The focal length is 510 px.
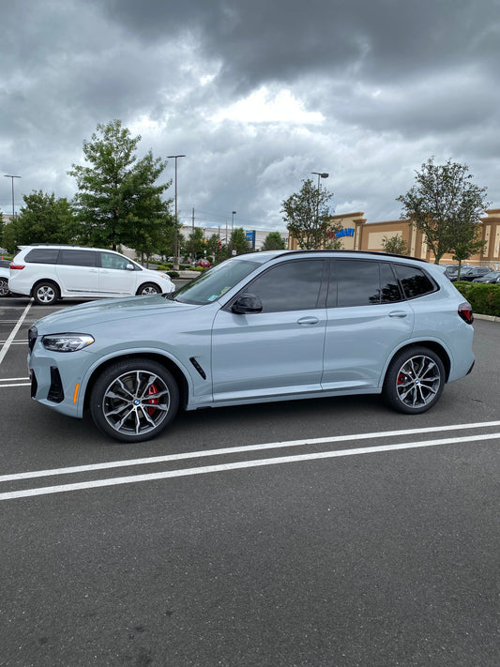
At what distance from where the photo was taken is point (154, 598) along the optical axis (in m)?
2.52

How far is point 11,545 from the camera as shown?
295 centimetres

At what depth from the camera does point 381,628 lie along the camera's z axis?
7.68ft

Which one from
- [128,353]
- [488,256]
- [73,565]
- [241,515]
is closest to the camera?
[73,565]

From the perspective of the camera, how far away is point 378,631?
7.60ft

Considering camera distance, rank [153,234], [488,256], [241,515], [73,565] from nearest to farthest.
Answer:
1. [73,565]
2. [241,515]
3. [153,234]
4. [488,256]

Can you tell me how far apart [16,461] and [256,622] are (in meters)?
2.60

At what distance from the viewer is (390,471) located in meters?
4.05

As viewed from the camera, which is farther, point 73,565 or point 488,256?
point 488,256

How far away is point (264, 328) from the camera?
15.6 feet

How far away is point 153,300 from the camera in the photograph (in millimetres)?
5344

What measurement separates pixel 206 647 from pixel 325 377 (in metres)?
3.12

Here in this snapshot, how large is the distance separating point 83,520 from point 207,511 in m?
0.79

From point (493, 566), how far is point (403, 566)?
50 cm

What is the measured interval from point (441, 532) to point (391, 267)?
3084 mm

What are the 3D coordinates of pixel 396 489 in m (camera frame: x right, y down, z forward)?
(1.06, 1.13, 3.74)

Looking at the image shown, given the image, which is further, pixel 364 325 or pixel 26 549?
pixel 364 325

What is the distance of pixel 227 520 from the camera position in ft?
10.7

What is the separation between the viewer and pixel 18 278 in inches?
599

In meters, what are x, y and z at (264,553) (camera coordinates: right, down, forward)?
(0.08, 1.25, 2.91)

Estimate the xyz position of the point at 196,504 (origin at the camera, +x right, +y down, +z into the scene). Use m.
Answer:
(-0.36, 1.15, 3.47)

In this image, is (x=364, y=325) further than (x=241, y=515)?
Yes

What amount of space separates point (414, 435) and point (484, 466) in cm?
79
